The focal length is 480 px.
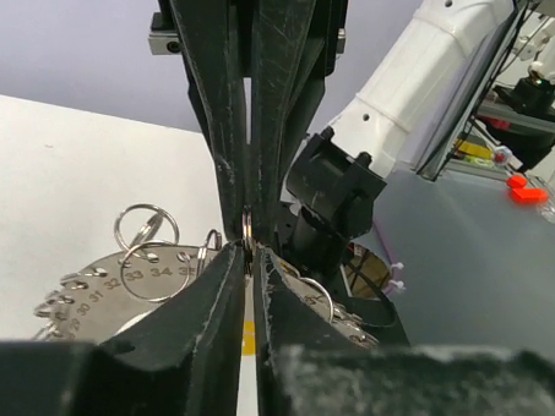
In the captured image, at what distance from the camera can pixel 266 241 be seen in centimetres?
15.8

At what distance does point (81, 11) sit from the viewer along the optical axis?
0.641 m

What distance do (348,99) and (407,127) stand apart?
33.0cm

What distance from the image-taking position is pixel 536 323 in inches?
22.93

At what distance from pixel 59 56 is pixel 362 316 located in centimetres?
54.4

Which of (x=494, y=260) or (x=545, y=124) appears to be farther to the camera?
(x=545, y=124)

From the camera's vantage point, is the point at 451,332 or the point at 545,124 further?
the point at 545,124

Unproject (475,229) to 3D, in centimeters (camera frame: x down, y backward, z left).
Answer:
(3.2, -72.2, -29.4)

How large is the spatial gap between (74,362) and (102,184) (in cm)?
56.1

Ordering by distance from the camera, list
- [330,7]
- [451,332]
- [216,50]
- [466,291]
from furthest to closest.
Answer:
[466,291]
[451,332]
[330,7]
[216,50]

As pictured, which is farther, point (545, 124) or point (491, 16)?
point (545, 124)

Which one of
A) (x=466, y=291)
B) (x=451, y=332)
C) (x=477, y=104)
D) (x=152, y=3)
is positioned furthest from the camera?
(x=477, y=104)

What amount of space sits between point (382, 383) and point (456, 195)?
2.663ft

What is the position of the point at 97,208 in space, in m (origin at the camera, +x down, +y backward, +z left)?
(0.001, -0.524, 0.198)

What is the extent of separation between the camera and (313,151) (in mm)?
461

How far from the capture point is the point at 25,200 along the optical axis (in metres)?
0.501

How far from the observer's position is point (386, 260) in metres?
0.601

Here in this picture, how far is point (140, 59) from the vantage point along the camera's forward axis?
68.8cm

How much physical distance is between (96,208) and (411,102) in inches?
13.57

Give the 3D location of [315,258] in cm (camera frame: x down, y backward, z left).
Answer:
(5.3, -51.2, -4.0)

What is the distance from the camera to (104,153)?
1.994 feet

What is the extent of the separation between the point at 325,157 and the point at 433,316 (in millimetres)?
228

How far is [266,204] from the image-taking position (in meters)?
0.152
